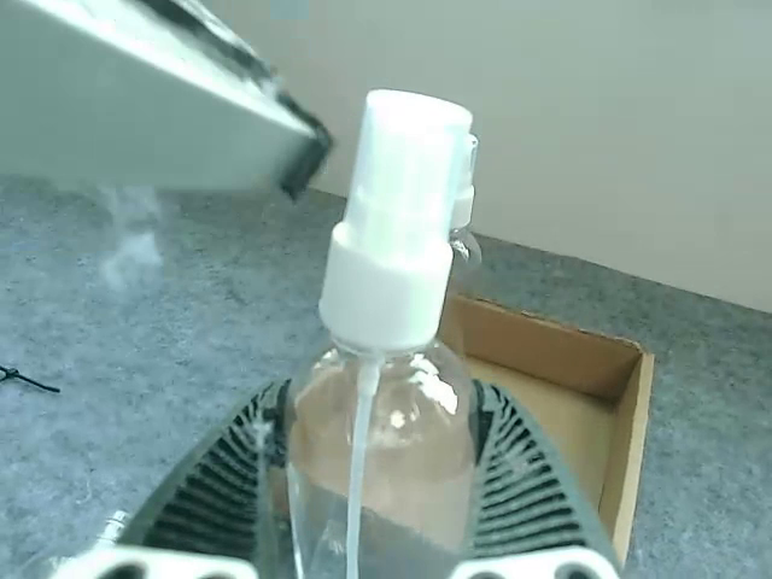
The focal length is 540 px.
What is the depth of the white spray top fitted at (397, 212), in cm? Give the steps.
True size ~ 4.2 cm
Endpoints: (373, 351), (419, 94)
Size in pixels = sqrt((419 - 373)**2 + (351 - 94)**2) = 261 px
Depth = focal length * true size / size in pixels = 540 * 4.2 / 261 = 8.7 cm
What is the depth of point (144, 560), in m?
0.069
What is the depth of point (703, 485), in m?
0.271
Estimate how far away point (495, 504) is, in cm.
8.6
